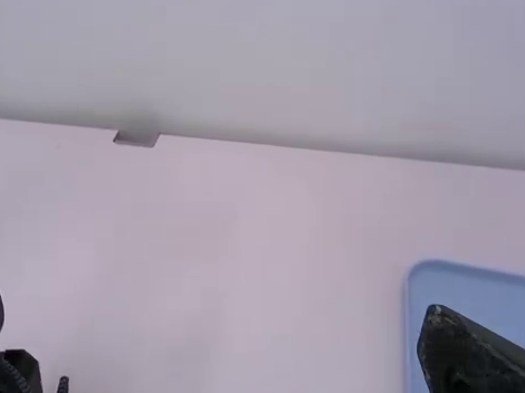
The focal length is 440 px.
Which direction and how far sideways to align the fingertips with the blue tray at (x=518, y=306)? Report lengths in meters. Answer: right 0.298 m
I'd like the distance from the camera to the blue tray at (x=518, y=306). Report lengths in meters. Answer: around 0.412 m
